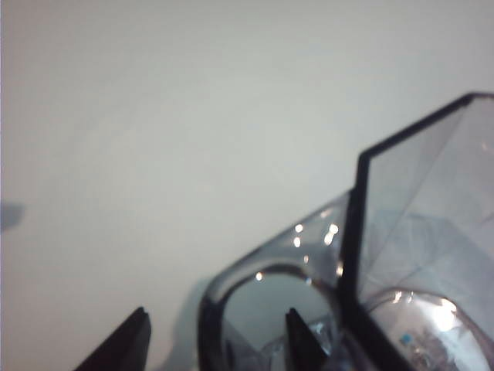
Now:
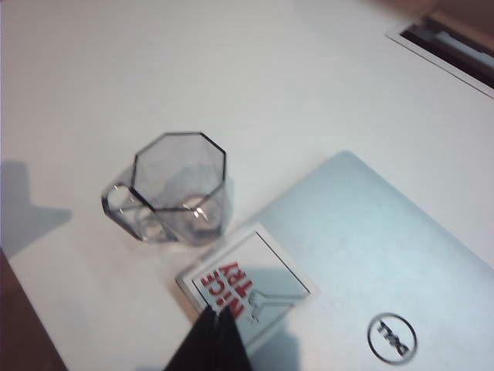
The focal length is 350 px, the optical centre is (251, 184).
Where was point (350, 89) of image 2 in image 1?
out of view
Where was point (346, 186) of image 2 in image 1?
out of view
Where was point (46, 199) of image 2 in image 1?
[77, 219]
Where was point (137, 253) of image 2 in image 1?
out of view
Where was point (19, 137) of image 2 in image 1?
[69, 102]
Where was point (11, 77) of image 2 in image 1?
[87, 18]
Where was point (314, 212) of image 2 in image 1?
out of view
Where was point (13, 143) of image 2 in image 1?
[57, 109]
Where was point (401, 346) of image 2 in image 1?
out of view
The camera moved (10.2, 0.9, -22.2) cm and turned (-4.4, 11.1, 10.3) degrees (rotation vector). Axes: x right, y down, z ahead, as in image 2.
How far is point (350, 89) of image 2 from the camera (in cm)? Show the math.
In image 1: out of view, so can't triangulate
Estimated depth ≈ 45.6 cm
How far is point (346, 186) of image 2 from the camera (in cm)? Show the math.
In image 1: out of view, so can't triangulate
Estimated depth ≈ 36.2 cm
